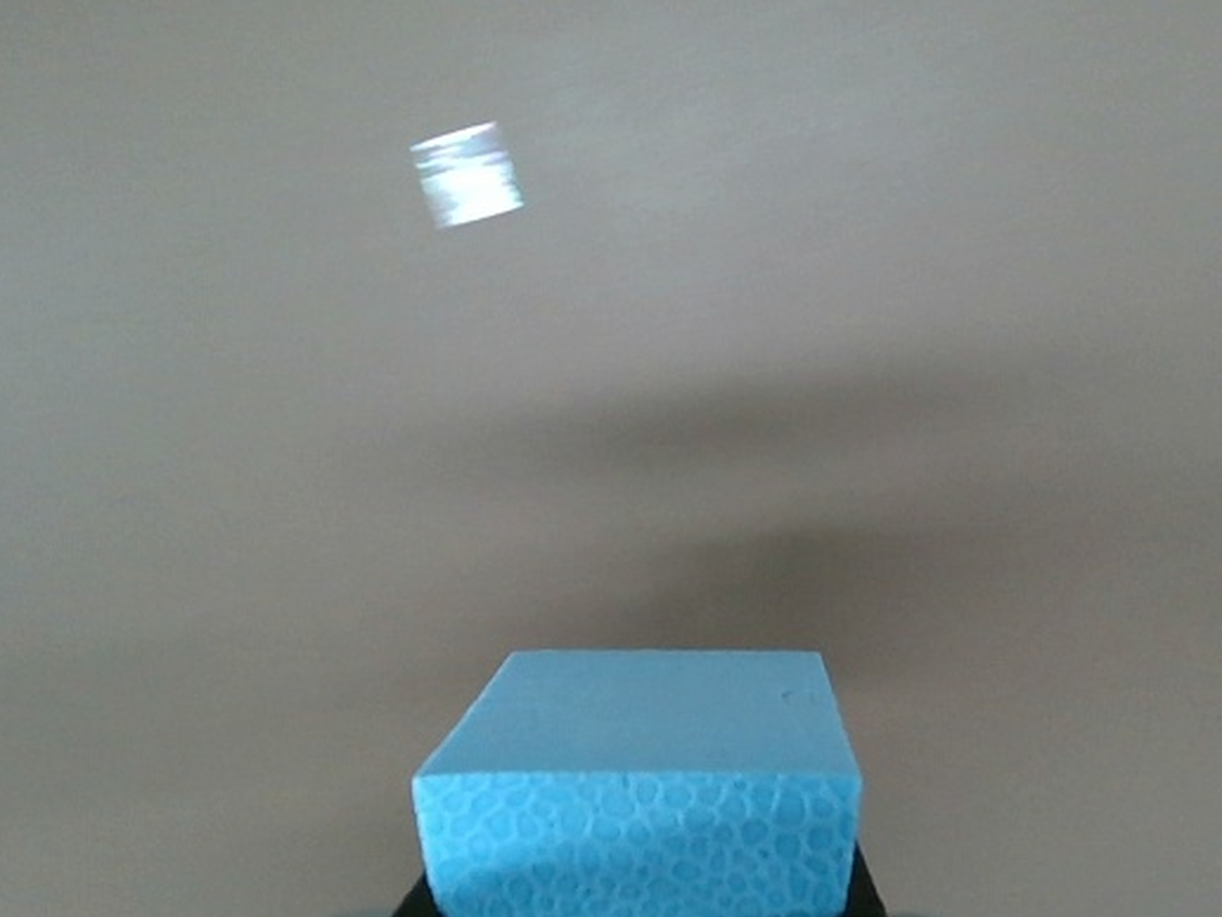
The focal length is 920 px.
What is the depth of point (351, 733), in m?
0.355
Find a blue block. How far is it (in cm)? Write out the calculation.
Location: (640, 813)
Edge pixels: (425, 862), (851, 862)
Span in pixels = 851 − 425 = 426 px
True span ≈ 5.8 cm
Depth = focal length × true span ÷ span in pixels = 920 × 5.8 ÷ 426 = 12.5 cm
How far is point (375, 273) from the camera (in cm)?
31.0
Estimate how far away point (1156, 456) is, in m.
0.321
